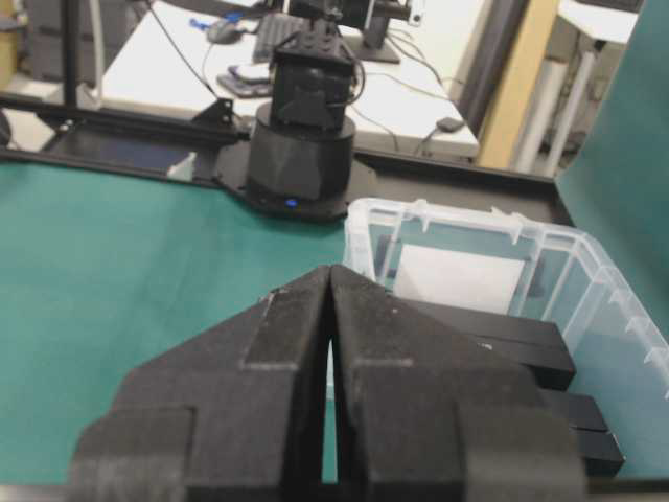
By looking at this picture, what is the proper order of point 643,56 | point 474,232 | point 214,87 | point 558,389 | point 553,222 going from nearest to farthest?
point 558,389
point 474,232
point 643,56
point 553,222
point 214,87

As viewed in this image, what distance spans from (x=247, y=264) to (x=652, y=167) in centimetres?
43.2

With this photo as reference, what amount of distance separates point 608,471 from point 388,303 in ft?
1.072

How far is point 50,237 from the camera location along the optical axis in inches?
26.72

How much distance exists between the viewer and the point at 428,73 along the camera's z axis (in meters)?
1.564

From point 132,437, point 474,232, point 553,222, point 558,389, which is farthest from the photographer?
point 553,222

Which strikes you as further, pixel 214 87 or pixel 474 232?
pixel 214 87

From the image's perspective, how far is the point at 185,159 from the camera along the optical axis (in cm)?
86.3

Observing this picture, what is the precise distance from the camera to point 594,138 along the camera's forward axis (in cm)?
86.6

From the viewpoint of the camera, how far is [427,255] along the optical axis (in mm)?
527

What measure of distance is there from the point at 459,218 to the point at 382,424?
443 millimetres

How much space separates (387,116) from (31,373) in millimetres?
906

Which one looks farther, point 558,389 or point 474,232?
point 474,232

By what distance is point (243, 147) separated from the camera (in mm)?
909

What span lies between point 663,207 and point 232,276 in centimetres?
43.3

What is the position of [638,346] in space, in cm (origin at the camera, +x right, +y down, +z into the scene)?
(19.2, 5.4, 42.3)

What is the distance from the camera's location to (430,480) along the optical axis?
0.256 ft

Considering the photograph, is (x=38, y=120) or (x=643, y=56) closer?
(x=643, y=56)

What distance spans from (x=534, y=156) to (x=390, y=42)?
87.9 cm

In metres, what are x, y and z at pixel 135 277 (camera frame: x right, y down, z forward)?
(-0.185, 0.017, 0.644)

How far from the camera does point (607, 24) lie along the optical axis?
6.937 ft

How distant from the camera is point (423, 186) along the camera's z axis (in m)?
0.940

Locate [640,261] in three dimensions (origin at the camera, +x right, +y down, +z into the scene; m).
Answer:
(0.323, 0.002, 0.708)
